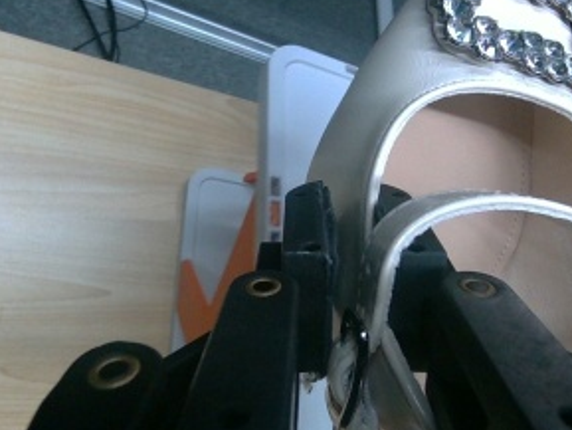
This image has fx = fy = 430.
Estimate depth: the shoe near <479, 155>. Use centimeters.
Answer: 15.5 cm.
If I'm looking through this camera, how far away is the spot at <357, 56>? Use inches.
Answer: 57.3 in.
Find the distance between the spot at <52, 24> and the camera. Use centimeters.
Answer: 101.9 cm.
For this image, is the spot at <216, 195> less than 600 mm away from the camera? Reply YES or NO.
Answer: YES.
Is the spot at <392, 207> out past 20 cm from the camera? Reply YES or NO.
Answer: NO.
